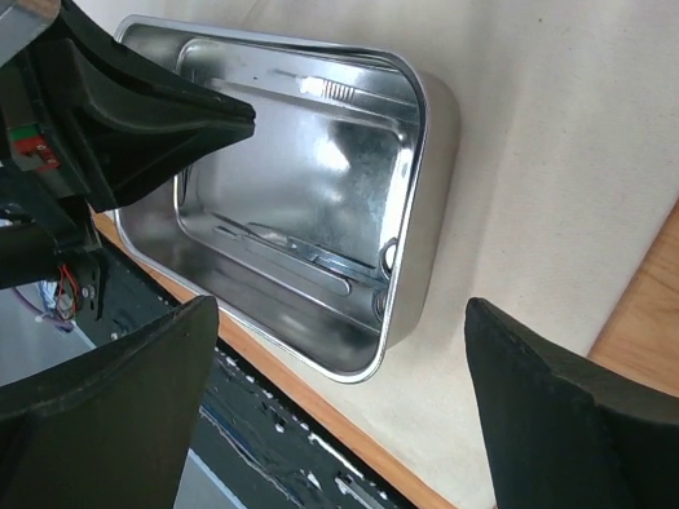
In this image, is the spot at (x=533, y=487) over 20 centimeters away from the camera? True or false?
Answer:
False
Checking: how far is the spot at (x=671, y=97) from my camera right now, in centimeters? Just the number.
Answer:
17.6
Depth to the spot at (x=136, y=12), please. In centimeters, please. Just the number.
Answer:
37.5
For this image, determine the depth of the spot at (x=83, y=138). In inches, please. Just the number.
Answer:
7.0
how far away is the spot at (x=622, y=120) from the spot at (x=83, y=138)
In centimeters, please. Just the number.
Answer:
20.0
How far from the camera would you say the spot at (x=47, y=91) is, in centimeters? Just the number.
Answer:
15.7
